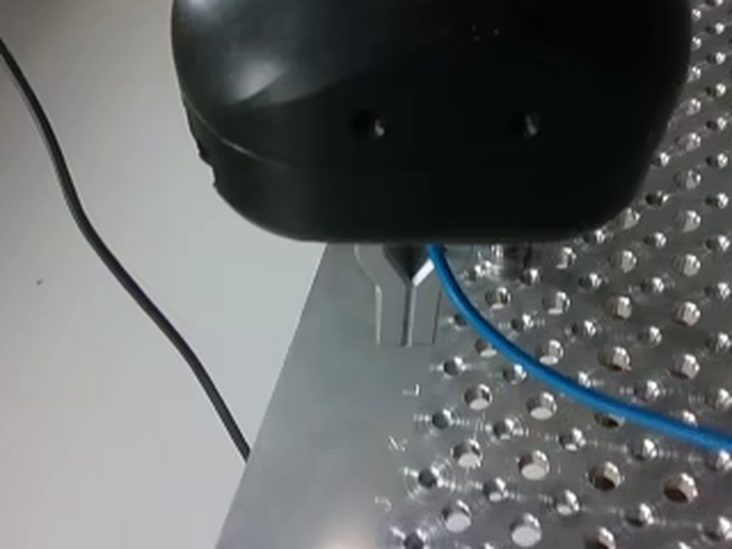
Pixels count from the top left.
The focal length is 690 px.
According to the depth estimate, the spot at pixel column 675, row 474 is 7.9 inches from the camera.
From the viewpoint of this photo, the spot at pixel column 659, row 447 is 8.1 inches away.
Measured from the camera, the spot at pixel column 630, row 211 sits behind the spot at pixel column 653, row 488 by 2.3 inches.
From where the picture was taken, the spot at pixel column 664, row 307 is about 9.2 inches away.
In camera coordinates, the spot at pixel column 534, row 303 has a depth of 9.6 inches.
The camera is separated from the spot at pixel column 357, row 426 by 9.1 inches.
